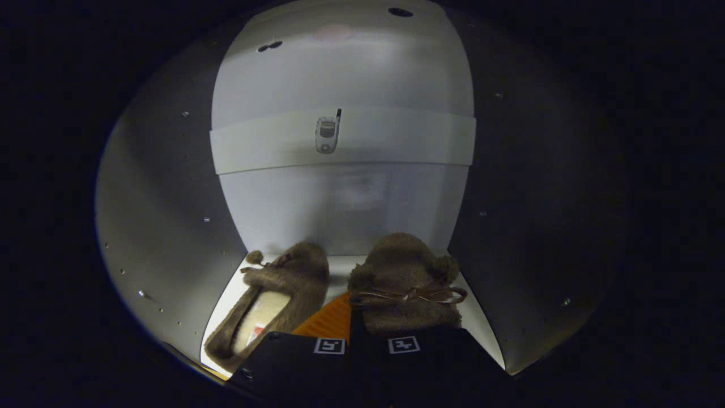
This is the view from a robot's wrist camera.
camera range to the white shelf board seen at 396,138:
18.9 centimetres
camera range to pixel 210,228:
18.0 centimetres
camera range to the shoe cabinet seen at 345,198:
22.6 centimetres
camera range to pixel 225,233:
21.5 centimetres
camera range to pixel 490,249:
17.8 centimetres
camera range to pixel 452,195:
23.1 centimetres
